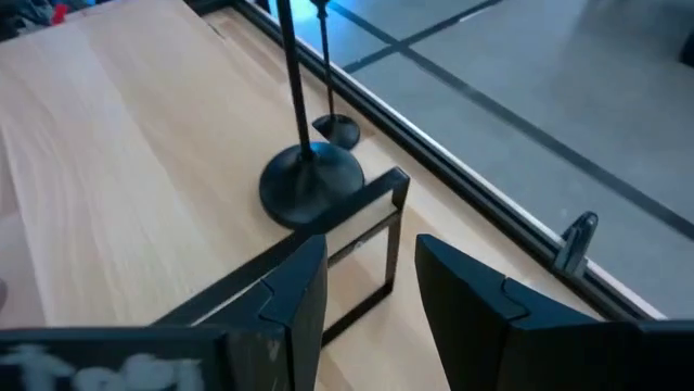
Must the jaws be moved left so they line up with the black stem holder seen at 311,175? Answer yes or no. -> yes
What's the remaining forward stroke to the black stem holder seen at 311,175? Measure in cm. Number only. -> 11.2
